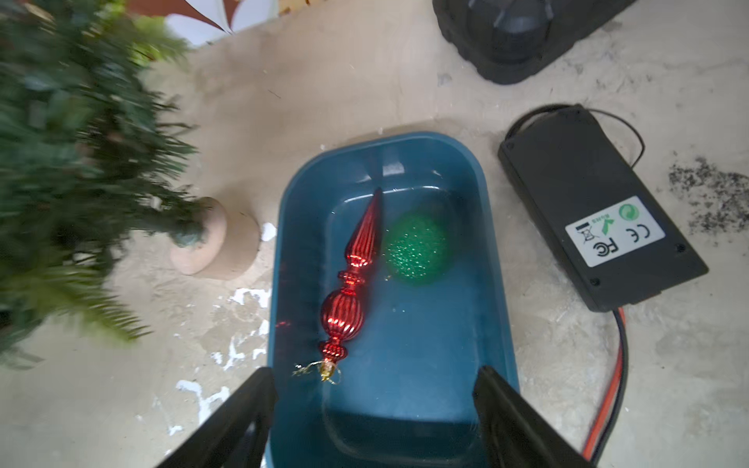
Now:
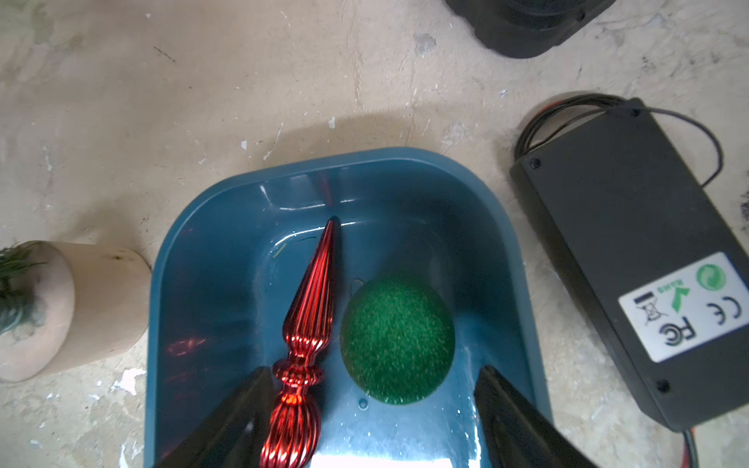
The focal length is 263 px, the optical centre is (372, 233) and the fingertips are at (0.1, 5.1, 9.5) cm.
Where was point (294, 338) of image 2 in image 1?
[351, 256]
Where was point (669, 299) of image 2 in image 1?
[600, 227]
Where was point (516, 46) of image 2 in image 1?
[502, 76]
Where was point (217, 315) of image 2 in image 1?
[306, 241]
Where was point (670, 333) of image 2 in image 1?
[600, 248]
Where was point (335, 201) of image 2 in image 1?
[379, 176]
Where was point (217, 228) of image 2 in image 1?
[312, 186]
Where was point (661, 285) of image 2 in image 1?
[594, 218]
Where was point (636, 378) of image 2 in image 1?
[578, 279]
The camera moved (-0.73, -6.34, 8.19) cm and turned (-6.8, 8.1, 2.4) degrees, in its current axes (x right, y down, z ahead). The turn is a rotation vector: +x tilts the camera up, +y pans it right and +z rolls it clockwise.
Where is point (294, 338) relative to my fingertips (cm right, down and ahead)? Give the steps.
Same point in image 1: (351, 256)
Lens distortion: small
Corrected for the turn = (351, 256) rotated by (6.8, -8.1, -2.4) degrees = (313, 227)
Shift in y = 227 - 338 = -111 px
Pixels from centre = 227 - 233 = -6 px
Depth = (focal length × move down - pixels from centre × move ahead) / shift = (263 × (-6.34) - (-6) × 8.19) / (-111) = (-1667.42 - (-49.14)) / (-111) = -1618.28 / (-111) = 14.6 cm
Right of the camera ≈ -4.4 cm
Down from the camera ≈ 5.5 cm
From the fingertips = (right, down, depth) - fingertips = (-4.4, 5.5, 14.6) - (0.1, 5.1, 9.5) = (-4.5, 0.4, 5.1) cm
Would closing now pinch that exact spot? no
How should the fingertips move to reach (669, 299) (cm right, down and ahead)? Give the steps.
Same point in image 1: (600, 227)
Lens distortion: small
Corrected for the turn = (600, 227) rotated by (6.8, -8.1, -2.4) degrees = (543, 190)
Shift in x = 543 - 669 = -126 px
Pixels from centre = 543 - 372 = 171 px
Depth = (focal length × move right - pixels from centre × move ahead) / shift = (263 × (-0.73) - 171 × 8.19) / (-126) = (-191.99 - 1400.49) / (-126) = -1592.48 / (-126) = 12.6 cm
Right of the camera ≈ 14.3 cm
Down from the camera ≈ 3.0 cm
From the fingertips = (right, down, depth) - fingertips = (14.3, 3.0, 12.6) - (0.1, 5.1, 9.5) = (14.2, -2.1, 3.1) cm
Would closing now pinch that exact spot? no
